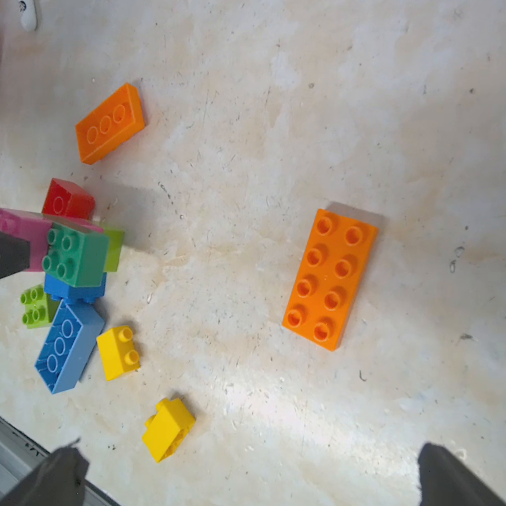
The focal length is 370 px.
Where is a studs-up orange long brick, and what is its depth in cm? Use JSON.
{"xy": [341, 240], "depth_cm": 18.7}
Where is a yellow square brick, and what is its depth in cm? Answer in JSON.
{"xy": [121, 359], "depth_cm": 26.0}
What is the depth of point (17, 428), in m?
0.35
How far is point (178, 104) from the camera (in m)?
0.26
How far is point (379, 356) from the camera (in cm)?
18.6
